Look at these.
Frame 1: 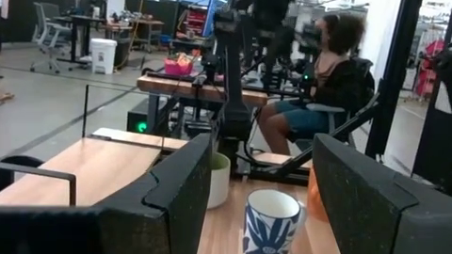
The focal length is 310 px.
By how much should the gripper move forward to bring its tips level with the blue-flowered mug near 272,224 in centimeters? About 24.4 cm, forward only.
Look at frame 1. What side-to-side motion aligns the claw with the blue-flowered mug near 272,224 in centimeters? It's 3.6 cm to the right.
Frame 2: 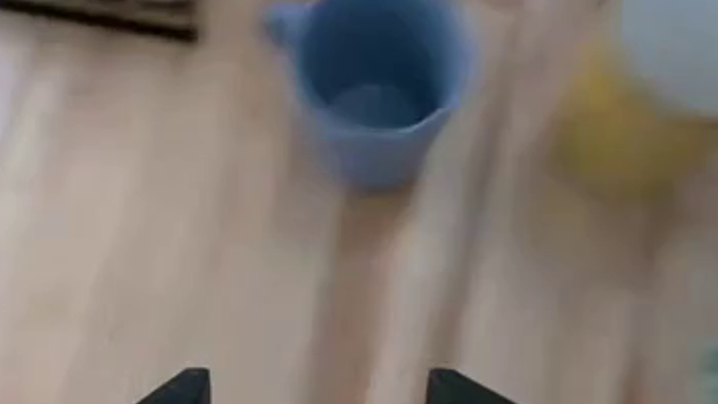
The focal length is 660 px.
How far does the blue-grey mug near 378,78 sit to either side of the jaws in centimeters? Just about 5.6 cm to the right.
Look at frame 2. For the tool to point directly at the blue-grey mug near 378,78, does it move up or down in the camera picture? Camera frame says up.
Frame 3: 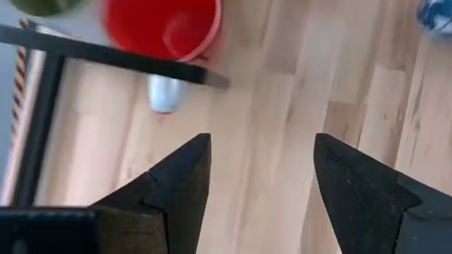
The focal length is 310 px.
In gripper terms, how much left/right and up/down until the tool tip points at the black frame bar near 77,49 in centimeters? Roughly 11.0 cm to the left and 1.8 cm up.
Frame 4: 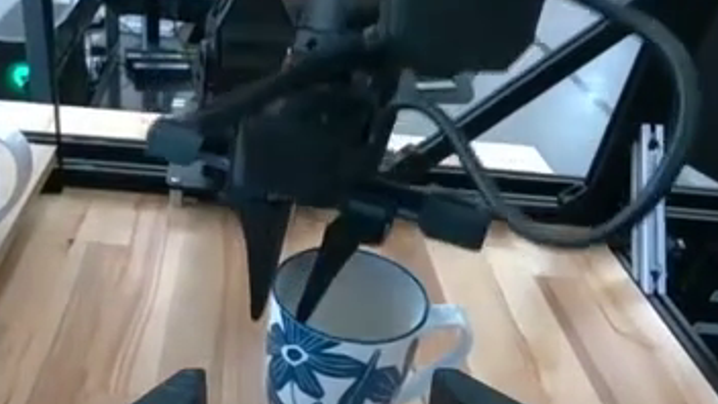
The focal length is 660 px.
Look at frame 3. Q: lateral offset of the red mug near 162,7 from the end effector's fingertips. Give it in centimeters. Estimate: 7.8 cm to the left.
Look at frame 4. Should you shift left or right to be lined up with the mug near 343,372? Right.
